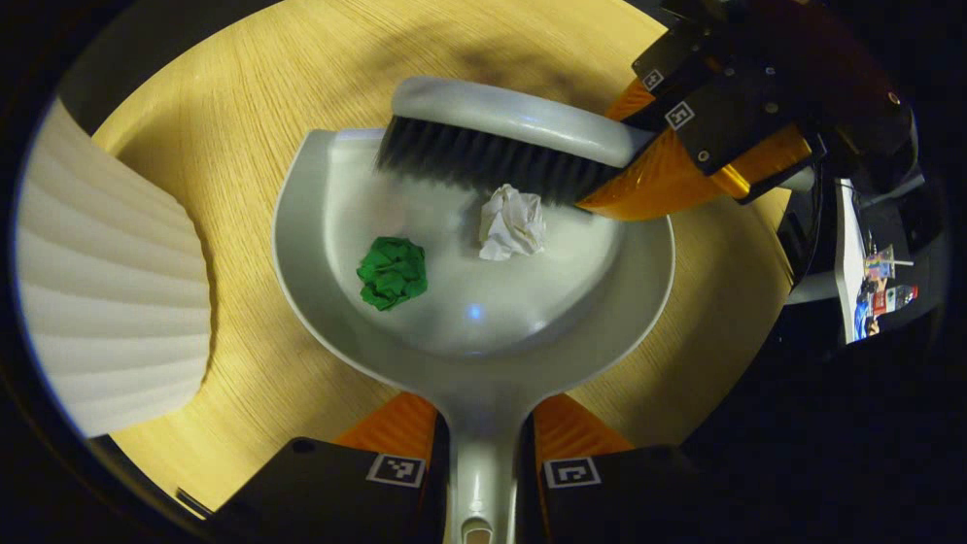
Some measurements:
Operator: One person says the green paper ball is left of the grey dustpan in the camera view; another says right. Which word did the correct person use: right or left?
Robot: left
Operator: Someone named the side of the grey dustpan that the green paper ball is on and got it right. Which side did they name, left or right?
Robot: left
